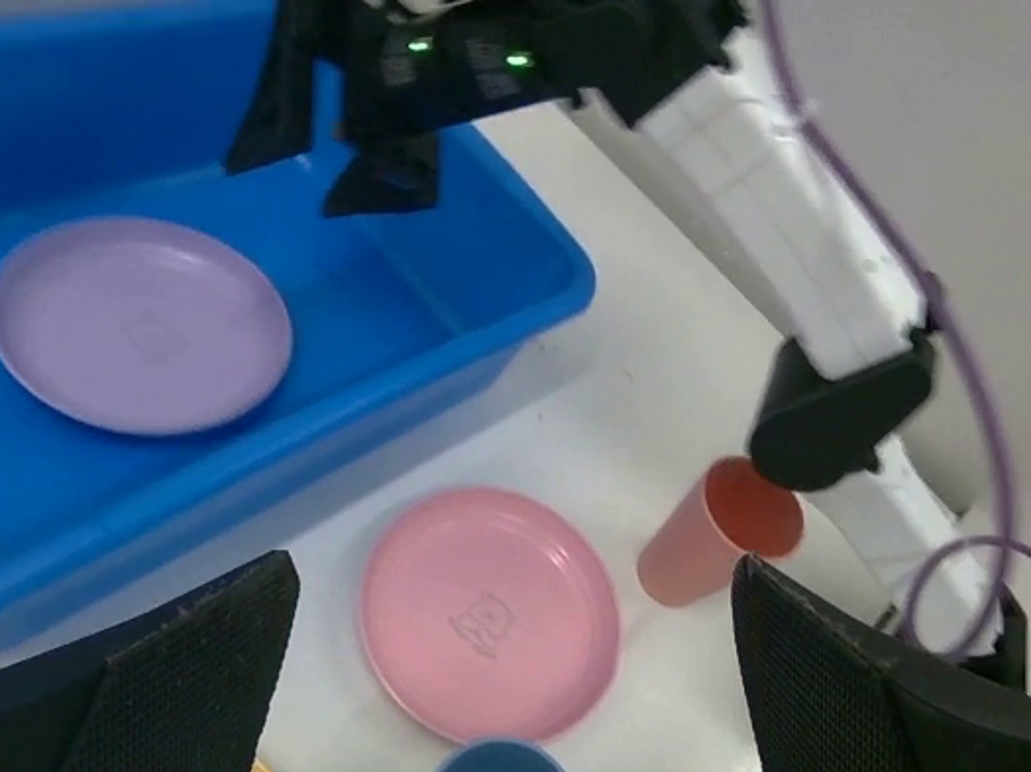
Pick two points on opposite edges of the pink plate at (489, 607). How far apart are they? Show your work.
Actual size ≈ 19.1 cm
Opposite edges: (364, 614), (617, 614)
Size in the image = 617 - 364 = 253 px
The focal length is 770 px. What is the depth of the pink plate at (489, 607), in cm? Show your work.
Distance = focal length × actual size / size in the image = 770 × 19.1 / 253 = 58.1 cm
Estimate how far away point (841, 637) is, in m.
0.100
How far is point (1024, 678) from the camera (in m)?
0.546
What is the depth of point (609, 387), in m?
0.742
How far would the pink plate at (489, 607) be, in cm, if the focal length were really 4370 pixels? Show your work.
Distance = focal length × actual size / size in the image = 4370 × 19.1 / 253 = 329.9 cm
